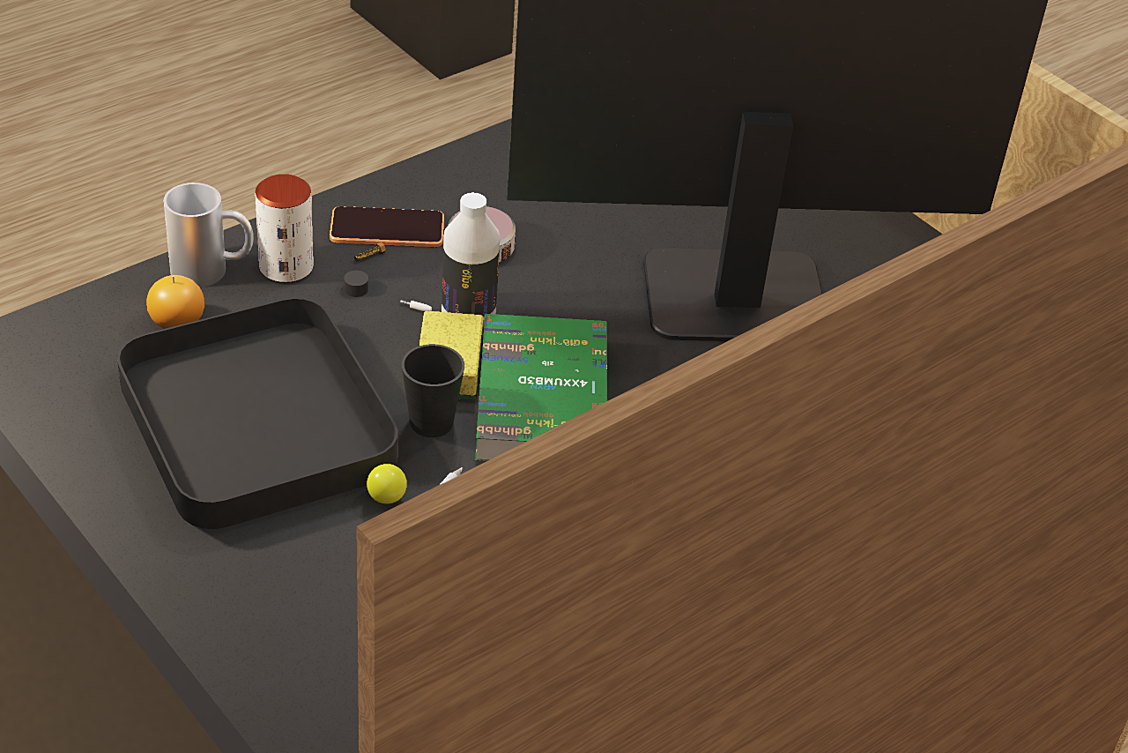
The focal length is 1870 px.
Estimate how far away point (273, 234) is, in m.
2.233
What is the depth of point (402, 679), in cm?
129.3
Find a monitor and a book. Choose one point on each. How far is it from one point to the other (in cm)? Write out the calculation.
Monitor: pixel (763, 125), depth ≈ 211.5 cm
Book: pixel (537, 377), depth ≈ 213.8 cm
Offset in the image plane ≈ 38.4 cm
Depth offset = 213.8 - 211.5 = 2.3 cm
Total distance = √(offset in the image plane² + depth offset²) = √(38.4² + 2.3²) = 38.5 cm
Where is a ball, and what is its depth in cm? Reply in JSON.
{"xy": [387, 483], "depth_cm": 199.5}
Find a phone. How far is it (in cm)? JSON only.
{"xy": [387, 227], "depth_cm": 237.0}
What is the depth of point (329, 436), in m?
2.090
